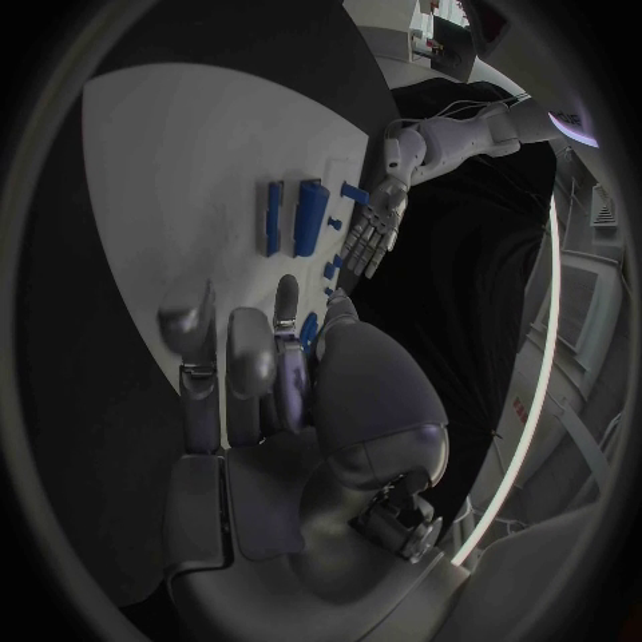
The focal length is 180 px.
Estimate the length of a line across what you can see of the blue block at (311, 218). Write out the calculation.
Real size ≈ 2.7 cm
Endpoints: (295, 217), (321, 220)
Size in pixels = √((321 − 295)² + (220 − 217)²) = 26 px
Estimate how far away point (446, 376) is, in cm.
84.8
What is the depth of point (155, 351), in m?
0.105
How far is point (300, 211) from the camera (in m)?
0.179
